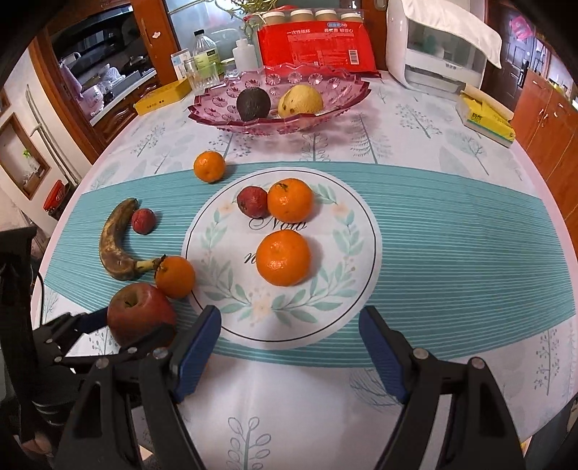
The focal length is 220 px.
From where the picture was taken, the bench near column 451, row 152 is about 259 millimeters away.
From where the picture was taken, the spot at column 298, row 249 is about 168 millimeters away.
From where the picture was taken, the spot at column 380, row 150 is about 265 millimeters away.
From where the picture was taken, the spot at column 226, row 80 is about 318 millimeters away.
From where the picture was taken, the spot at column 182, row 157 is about 309 millimeters away.
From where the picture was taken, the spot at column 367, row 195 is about 229 millimeters away.
